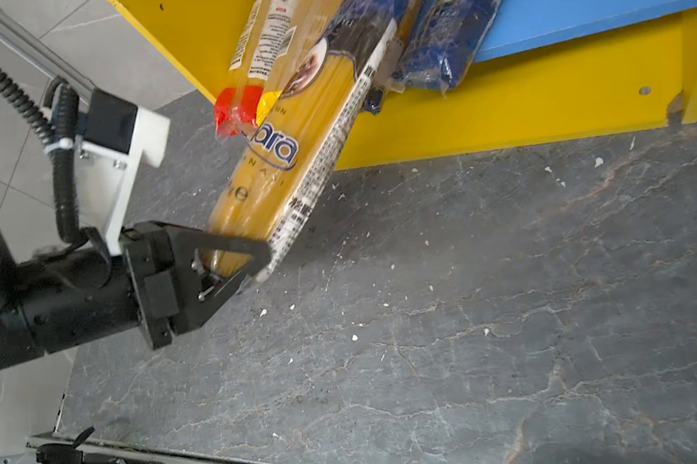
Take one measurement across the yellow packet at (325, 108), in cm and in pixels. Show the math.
Real size ≈ 6.0 cm
Edge pixels: (285, 87), (353, 124)
Size in the image = √((353 - 285)² + (124 - 87)²) = 77 px
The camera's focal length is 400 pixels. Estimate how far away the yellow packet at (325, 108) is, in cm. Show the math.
Depth = focal length · real size / size in the image = 400 · 6.0 / 77 = 31.2 cm
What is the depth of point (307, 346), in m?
0.534
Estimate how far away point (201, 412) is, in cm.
59.0
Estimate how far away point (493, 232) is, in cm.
45.5
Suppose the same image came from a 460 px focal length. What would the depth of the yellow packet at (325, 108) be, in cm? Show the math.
Depth = focal length · real size / size in the image = 460 · 6.0 / 77 = 35.8 cm
